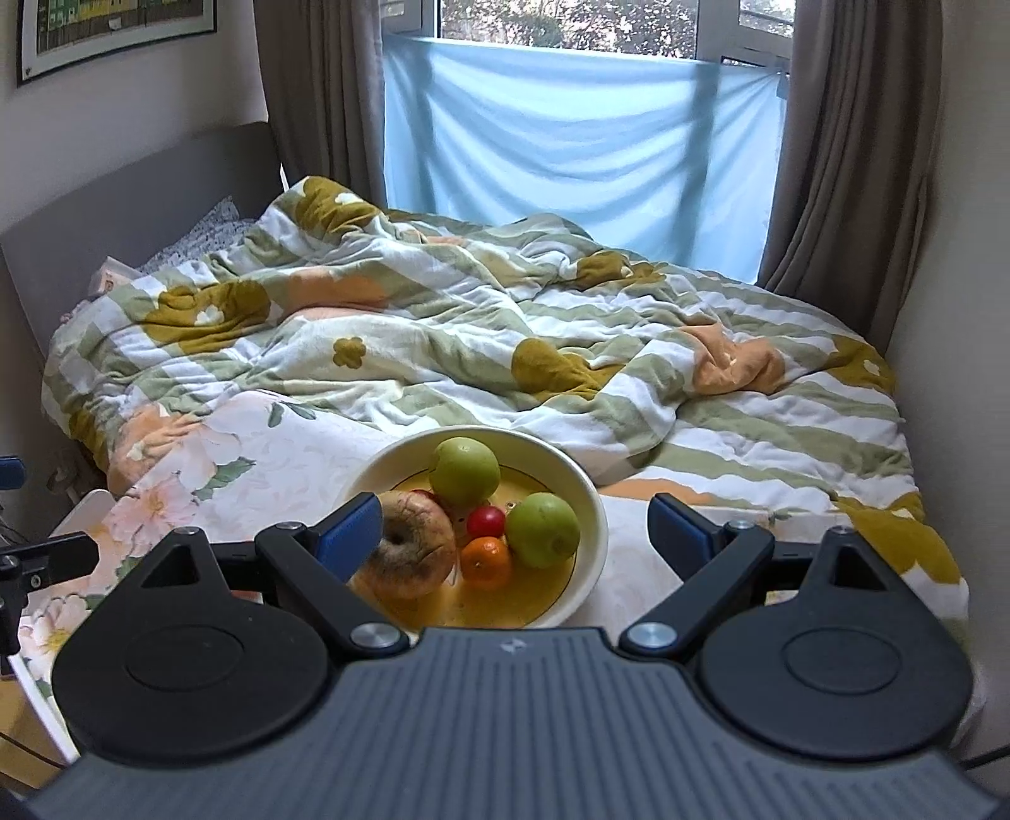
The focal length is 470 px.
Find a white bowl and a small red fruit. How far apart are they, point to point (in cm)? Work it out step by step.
White bowl: at (589, 506), depth ≈ 33.4 cm
Small red fruit: at (485, 521), depth ≈ 32.0 cm
Offset in the image plane ≈ 7.6 cm
Depth offset = 33.4 − 32.0 = 1.4 cm
Distance = √(offset in the image plane² + depth offset²) = √(7.6² + 1.4²) = 7.7 cm
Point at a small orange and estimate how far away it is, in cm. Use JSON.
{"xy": [485, 562], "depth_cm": 28.8}
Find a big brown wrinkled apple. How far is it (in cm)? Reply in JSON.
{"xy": [411, 550], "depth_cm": 26.6}
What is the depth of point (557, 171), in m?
1.383
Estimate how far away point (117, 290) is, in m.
0.803
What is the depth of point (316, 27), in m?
1.076
